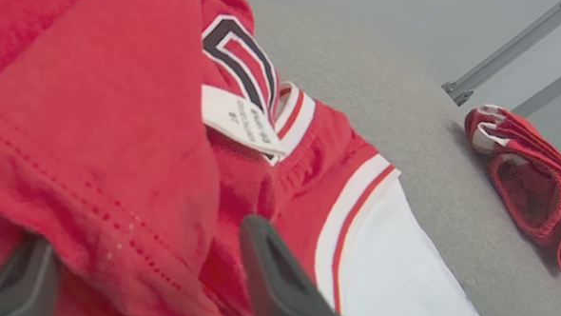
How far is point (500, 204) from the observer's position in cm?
43.7

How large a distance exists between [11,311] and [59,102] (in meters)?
0.052

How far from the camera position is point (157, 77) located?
0.126 m

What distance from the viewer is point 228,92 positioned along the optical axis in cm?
16.3

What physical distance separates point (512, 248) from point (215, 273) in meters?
0.308

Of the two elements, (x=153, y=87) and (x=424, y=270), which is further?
(x=424, y=270)

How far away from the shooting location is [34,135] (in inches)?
3.65

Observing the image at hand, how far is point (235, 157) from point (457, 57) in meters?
1.110

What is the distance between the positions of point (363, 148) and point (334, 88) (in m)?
0.076

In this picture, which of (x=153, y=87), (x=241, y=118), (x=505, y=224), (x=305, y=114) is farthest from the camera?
(x=505, y=224)

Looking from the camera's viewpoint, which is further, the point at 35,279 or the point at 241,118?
the point at 241,118

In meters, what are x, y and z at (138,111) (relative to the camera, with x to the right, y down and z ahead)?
(-0.035, -0.012, 0.115)

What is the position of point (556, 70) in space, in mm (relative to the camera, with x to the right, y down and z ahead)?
(605, -191, 1218)

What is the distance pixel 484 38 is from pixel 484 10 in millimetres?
96

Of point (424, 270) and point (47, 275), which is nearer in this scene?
point (47, 275)

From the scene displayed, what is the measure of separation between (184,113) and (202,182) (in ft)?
0.069

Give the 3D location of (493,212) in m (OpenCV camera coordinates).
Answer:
(0.163, 0.044, 0.410)

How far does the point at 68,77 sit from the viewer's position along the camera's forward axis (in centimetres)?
10.7

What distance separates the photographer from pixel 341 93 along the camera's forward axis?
352mm

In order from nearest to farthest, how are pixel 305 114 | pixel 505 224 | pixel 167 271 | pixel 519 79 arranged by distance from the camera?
1. pixel 167 271
2. pixel 305 114
3. pixel 505 224
4. pixel 519 79

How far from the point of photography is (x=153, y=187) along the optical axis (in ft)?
0.349

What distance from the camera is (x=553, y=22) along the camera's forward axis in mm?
1225

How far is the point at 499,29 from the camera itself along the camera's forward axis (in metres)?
1.136
